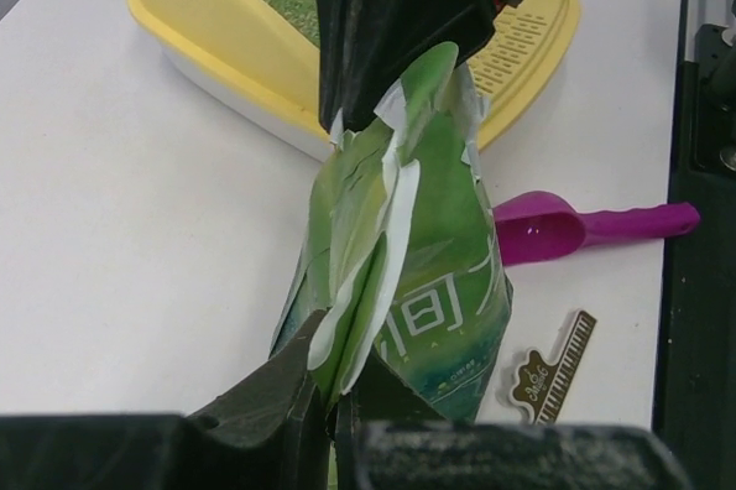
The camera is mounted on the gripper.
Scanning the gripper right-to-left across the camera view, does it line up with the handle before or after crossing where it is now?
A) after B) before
B
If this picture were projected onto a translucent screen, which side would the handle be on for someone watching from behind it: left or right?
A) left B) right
A
